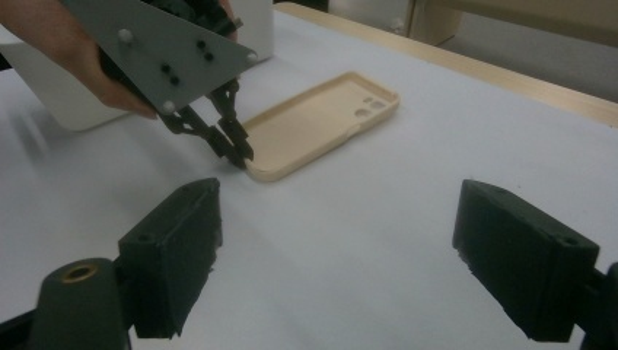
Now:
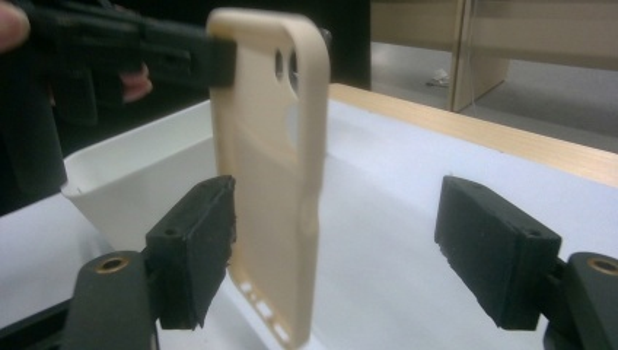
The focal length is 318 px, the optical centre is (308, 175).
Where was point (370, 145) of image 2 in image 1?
[316, 51]
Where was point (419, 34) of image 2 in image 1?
out of view
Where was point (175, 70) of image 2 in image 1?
moved
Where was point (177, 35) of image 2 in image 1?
moved
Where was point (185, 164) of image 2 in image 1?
hidden
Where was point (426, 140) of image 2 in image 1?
[366, 50]
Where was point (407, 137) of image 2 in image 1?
[350, 47]
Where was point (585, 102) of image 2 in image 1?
[519, 62]
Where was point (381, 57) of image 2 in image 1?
[341, 0]
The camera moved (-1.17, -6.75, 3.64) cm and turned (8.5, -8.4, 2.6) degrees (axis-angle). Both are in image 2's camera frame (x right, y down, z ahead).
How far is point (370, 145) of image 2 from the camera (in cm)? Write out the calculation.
Match in image 1: (316, 51)
Lens distortion: small
With the camera's turn undone = (316, 51) rotated by (-8.5, 8.4, -2.6) degrees = (357, 100)
Parallax in y = 100 - 145 = -45 px
Pixels from centre = 100 - 175 = -75 px
Depth = (focal length * move down - pixels from centre * move ahead) / parallax = (318 * (-6.75) - (-75) * 3.64) / (-45) = (-2146.5 - (-273)) / (-45) = -1873.5 / (-45) = 41.6 cm
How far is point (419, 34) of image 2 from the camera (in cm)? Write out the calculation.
Match in image 1: out of view, so can't triangulate
Depth ~ 174.8 cm
